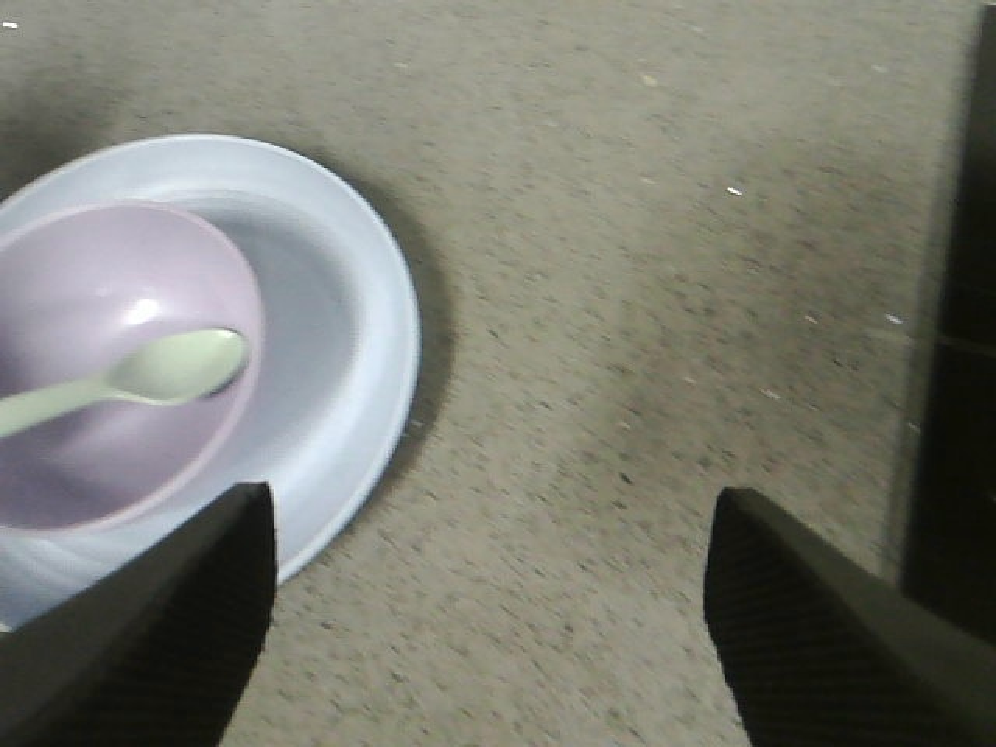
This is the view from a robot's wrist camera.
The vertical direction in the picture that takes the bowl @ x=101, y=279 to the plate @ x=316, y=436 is down.
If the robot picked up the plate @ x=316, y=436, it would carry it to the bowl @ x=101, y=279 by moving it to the left in the frame.
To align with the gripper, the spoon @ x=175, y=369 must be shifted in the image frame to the right.
